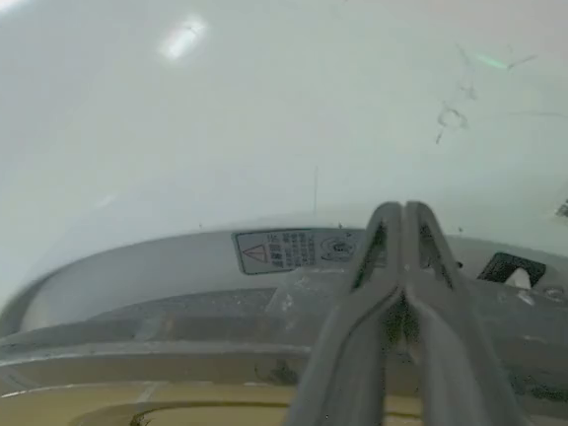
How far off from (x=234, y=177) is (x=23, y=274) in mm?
114

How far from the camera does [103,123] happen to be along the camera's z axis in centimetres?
14.8

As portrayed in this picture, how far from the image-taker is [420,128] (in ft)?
0.41

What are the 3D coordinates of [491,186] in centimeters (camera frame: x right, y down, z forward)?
(5.9, -0.7, 13.1)

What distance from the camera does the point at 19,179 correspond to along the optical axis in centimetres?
17.5

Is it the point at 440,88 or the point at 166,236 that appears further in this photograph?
the point at 166,236

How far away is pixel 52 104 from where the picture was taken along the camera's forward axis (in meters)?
0.15

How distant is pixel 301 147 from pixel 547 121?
6.7 cm

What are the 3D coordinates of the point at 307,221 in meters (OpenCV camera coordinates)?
(0.008, 0.002, 0.158)

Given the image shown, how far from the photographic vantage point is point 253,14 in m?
0.11

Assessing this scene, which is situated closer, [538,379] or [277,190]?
[538,379]

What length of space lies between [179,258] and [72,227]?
0.129 feet

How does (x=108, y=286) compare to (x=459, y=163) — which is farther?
(x=108, y=286)

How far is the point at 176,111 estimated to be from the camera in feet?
0.46

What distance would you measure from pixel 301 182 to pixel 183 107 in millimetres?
38

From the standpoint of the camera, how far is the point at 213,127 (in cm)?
14.0

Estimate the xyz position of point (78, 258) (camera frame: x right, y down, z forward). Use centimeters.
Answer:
(-7.4, 1.6, 20.1)

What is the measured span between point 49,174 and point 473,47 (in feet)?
0.44

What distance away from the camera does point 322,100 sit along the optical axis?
0.409 ft

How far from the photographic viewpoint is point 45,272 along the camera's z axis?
213 mm

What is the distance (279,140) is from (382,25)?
4.4 cm

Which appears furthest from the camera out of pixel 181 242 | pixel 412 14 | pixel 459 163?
pixel 181 242

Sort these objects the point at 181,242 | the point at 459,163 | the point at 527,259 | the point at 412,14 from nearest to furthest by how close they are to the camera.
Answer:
1. the point at 412,14
2. the point at 459,163
3. the point at 527,259
4. the point at 181,242
